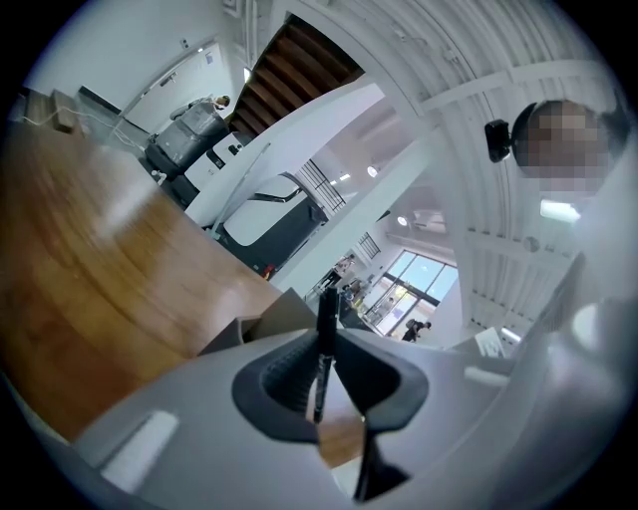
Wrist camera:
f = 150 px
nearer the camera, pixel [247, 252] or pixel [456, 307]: Pixel [247, 252].
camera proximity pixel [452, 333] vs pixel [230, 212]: Pixel [230, 212].
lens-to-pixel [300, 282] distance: 1.04 m.
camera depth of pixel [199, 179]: 1.31 m.
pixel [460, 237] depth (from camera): 1.83 m.
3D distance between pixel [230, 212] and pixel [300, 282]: 1.01 m.
